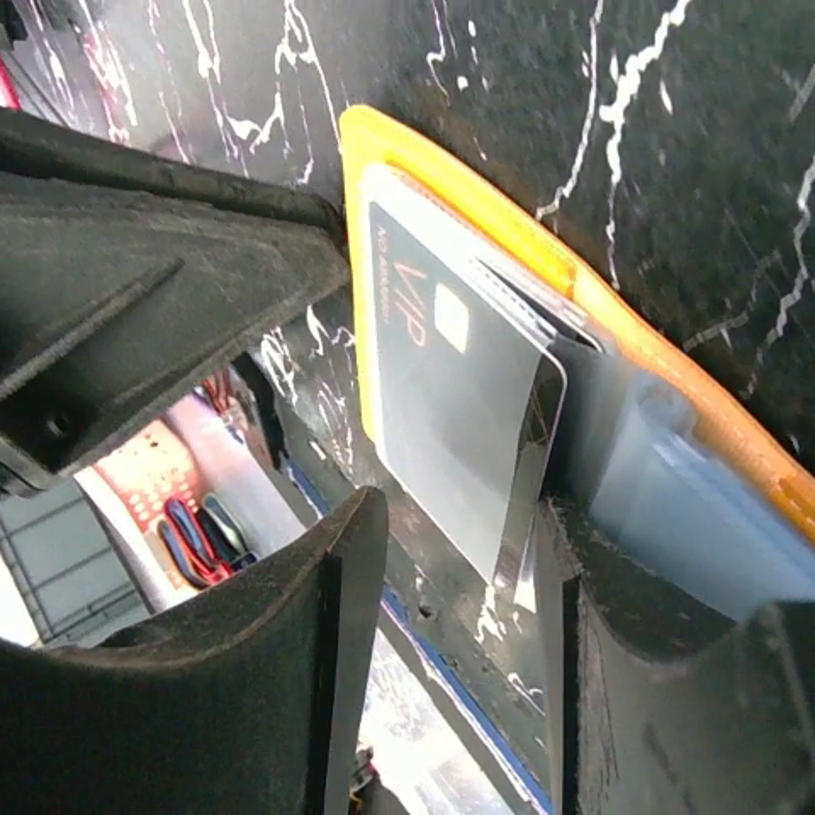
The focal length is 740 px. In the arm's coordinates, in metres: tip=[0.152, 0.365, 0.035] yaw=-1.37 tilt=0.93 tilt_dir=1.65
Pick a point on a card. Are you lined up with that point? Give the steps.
Card: at (452, 408)
Where the gripper would land if lowered vertically: (486, 483)
Gap right in the picture ≈ -0.010 m
Gap up in the picture ≈ 0.014 m
Picture right, in the arm's axes = (cos(yaw), sin(yaw)) = (cos(-1.37), sin(-1.37)) = (0.199, -0.980)
Picture up, in the arm's axes = (-sin(yaw), cos(yaw)) = (0.980, 0.199)
Move = gap right × picture right + gap up × picture up = -0.010 × (0.199, -0.980) + 0.014 × (0.980, 0.199) = (0.012, 0.013) m
New position = tip + move = (0.152, 0.365) + (0.012, 0.013) = (0.164, 0.378) m
Length of the move = √(0.012² + 0.013²) = 0.018 m
Lined up (within 0.02 m)? 0.018 < 0.02, so yes
